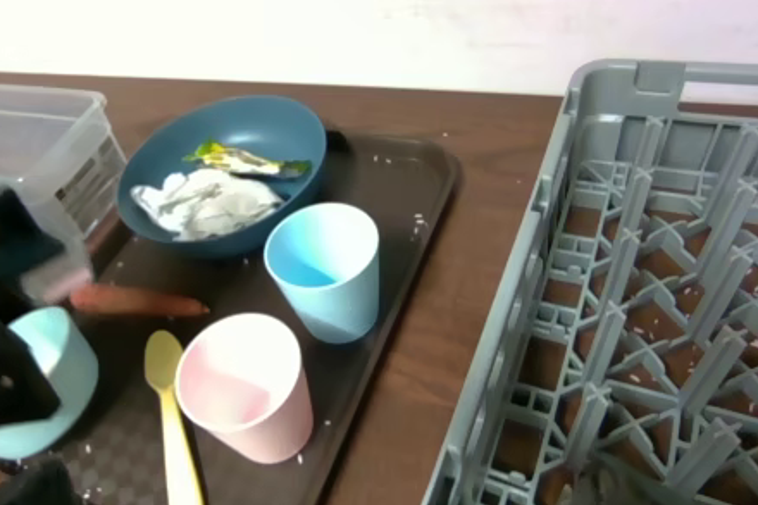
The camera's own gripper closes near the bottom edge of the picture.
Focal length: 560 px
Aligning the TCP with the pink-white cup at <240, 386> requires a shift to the left.
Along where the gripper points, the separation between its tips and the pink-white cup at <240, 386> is 23.9 centimetres.
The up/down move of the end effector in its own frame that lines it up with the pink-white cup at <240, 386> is 13.5 centimetres down.
